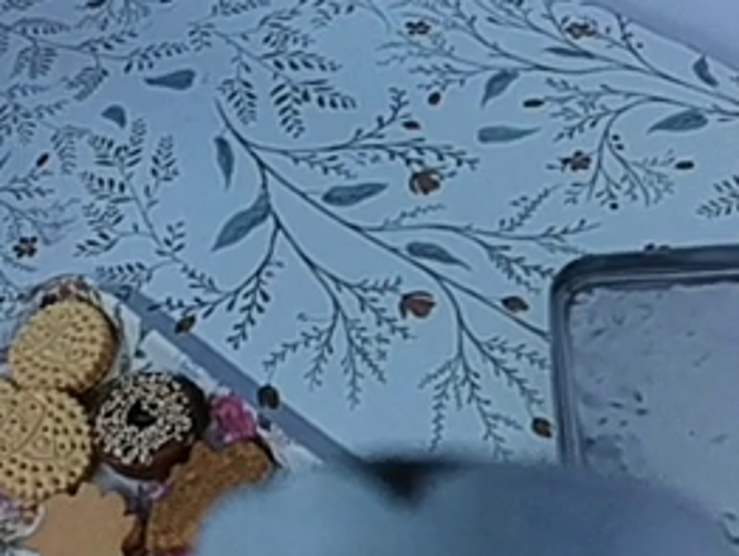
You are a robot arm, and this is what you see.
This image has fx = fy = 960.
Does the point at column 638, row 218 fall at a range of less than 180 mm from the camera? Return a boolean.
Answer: False
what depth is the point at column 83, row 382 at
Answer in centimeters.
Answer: 38.9 cm.
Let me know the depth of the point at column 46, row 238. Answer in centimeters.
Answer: 46.6 cm.
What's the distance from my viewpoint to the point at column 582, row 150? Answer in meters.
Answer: 0.459 m.
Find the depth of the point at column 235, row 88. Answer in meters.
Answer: 0.523 m.
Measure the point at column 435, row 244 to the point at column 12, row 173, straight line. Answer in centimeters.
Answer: 24.0 cm.
